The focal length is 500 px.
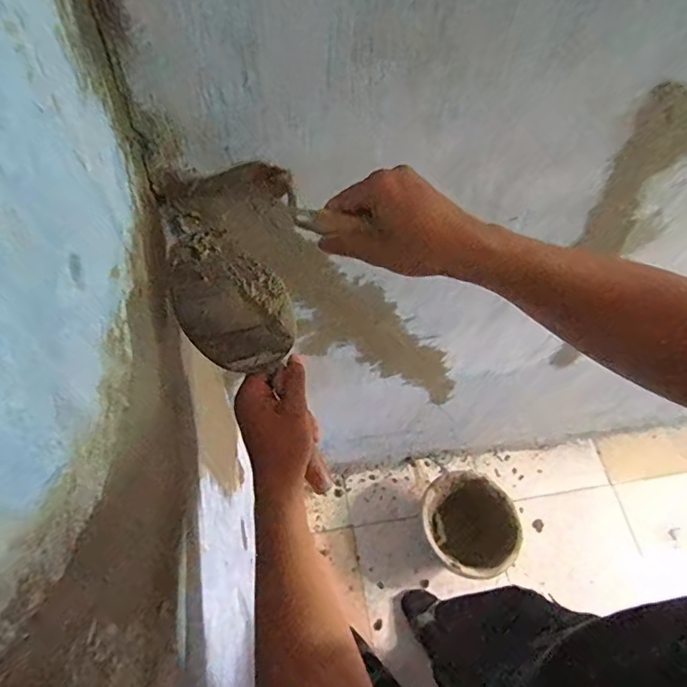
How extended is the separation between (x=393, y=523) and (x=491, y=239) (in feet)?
4.138

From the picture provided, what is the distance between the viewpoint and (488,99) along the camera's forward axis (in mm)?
479

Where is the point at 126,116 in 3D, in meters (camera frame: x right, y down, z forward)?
(-0.178, -0.186, 0.407)

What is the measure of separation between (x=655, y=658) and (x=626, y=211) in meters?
0.513

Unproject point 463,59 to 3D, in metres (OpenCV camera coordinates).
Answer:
(0.105, -0.247, 0.431)

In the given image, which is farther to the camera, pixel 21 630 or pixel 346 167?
pixel 346 167

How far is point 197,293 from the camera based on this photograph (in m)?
0.512

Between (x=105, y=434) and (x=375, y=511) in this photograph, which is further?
(x=375, y=511)

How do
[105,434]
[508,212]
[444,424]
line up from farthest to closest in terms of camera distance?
[444,424] → [508,212] → [105,434]

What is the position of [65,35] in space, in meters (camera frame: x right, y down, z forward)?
(-0.162, -0.180, 0.288)

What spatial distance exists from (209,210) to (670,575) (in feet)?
5.541

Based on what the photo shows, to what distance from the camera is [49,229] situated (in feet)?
0.784

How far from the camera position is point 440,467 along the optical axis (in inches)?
61.50

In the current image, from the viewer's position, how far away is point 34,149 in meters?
0.232

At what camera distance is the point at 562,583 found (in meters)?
1.447

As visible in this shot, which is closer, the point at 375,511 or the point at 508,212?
the point at 508,212

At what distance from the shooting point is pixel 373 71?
1.374 feet

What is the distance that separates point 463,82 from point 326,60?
13.4cm

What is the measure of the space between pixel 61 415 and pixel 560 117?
0.523m

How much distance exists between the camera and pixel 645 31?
434 mm

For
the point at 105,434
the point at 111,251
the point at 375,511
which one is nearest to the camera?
the point at 105,434

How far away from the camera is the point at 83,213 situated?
0.952ft

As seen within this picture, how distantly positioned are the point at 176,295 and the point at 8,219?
0.304m
